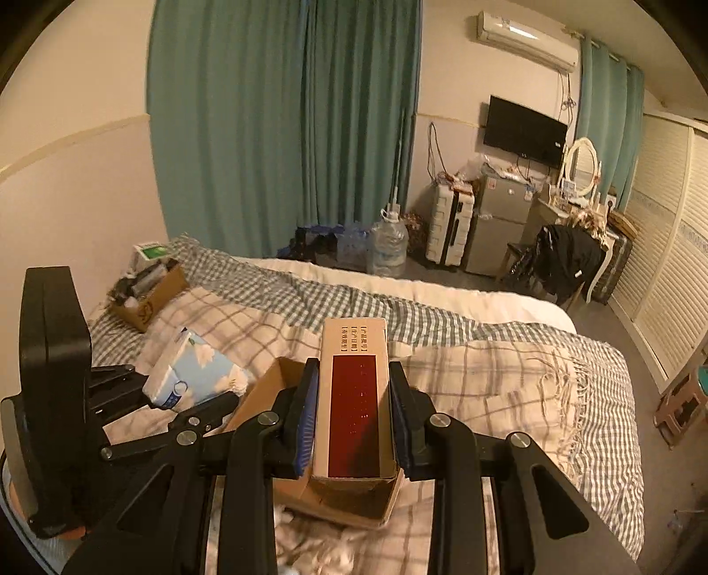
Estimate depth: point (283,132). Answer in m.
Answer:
about 1.70 m
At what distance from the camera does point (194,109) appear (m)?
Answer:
about 0.82 m
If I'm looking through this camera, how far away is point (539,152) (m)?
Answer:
about 1.62 m
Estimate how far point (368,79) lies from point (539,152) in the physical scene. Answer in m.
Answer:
about 1.51 m
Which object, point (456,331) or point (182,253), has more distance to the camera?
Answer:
point (182,253)
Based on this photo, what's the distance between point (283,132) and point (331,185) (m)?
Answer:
about 0.71 m
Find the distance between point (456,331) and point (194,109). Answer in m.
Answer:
about 1.30 m
